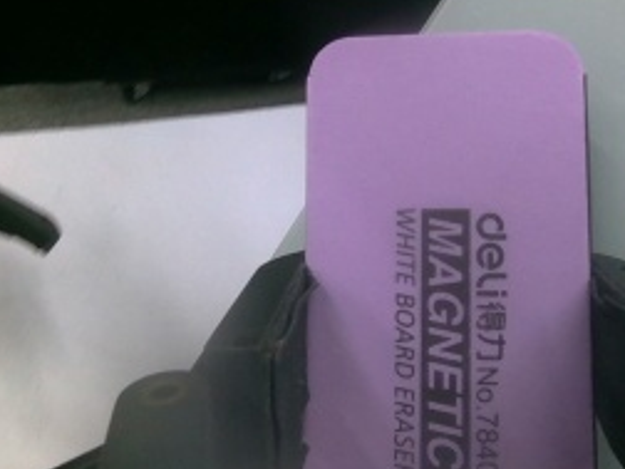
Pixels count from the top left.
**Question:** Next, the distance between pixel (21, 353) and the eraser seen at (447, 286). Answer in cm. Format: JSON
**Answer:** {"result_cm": 30.2}

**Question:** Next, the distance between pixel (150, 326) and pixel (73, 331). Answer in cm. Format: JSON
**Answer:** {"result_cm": 4.1}

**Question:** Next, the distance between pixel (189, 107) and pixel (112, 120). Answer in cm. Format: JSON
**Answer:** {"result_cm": 18.2}

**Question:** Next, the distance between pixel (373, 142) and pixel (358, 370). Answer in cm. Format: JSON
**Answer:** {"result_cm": 3.9}

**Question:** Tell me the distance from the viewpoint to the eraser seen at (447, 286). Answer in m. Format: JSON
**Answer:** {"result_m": 0.087}

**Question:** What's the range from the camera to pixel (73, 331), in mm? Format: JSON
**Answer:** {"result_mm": 335}

